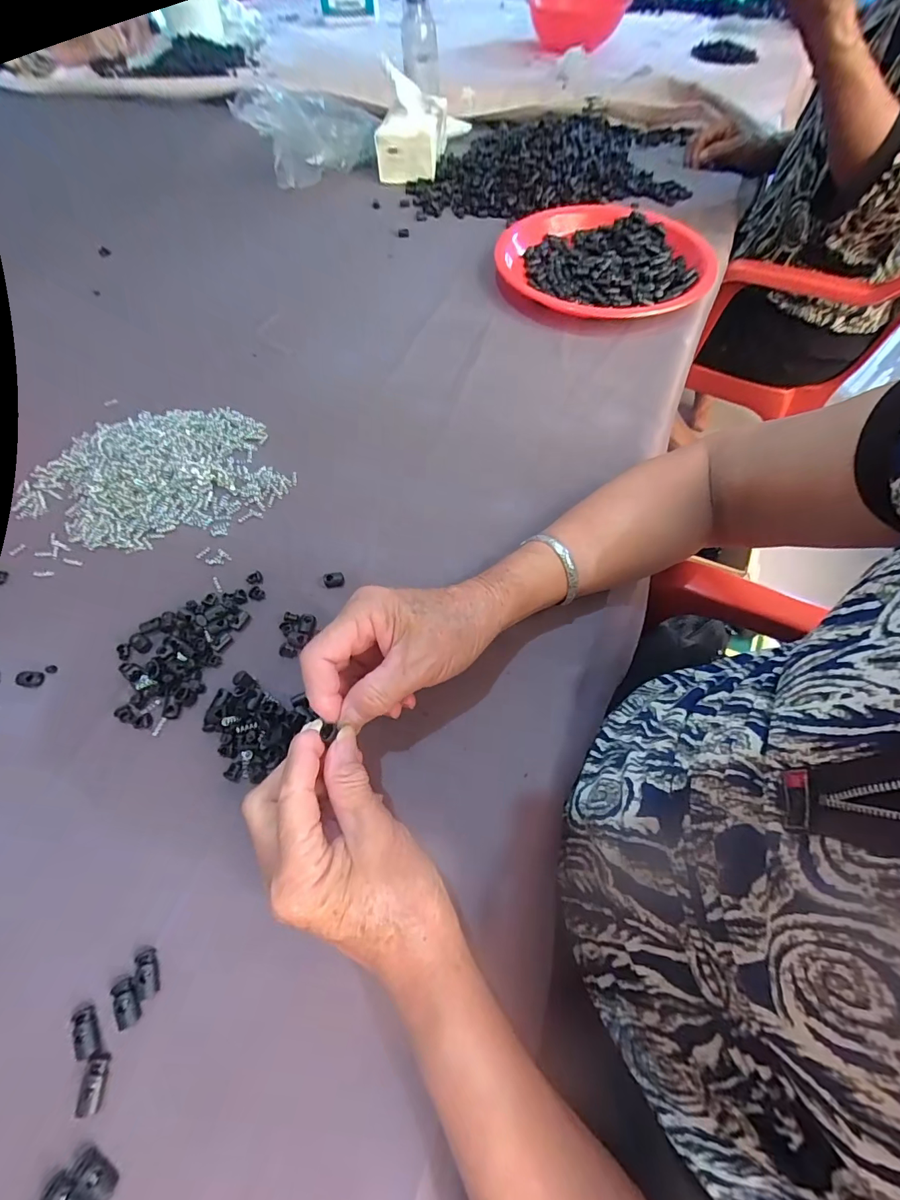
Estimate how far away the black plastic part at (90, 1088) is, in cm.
21.9
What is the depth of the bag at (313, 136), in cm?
66.7
